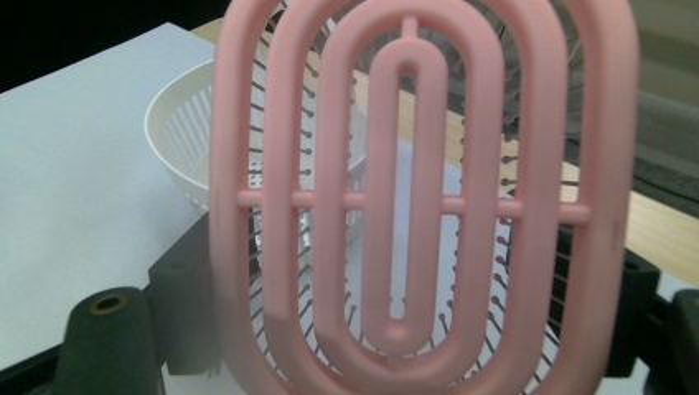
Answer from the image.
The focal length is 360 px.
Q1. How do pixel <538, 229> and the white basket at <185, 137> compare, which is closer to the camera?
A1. Pixel <538, 229>

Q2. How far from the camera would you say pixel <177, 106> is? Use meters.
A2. 0.27 meters

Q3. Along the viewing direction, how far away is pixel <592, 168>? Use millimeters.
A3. 61 millimeters

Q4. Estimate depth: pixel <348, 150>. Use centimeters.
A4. 7 centimeters

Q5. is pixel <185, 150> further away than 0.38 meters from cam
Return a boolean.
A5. False

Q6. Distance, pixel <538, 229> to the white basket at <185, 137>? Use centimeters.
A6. 28 centimeters

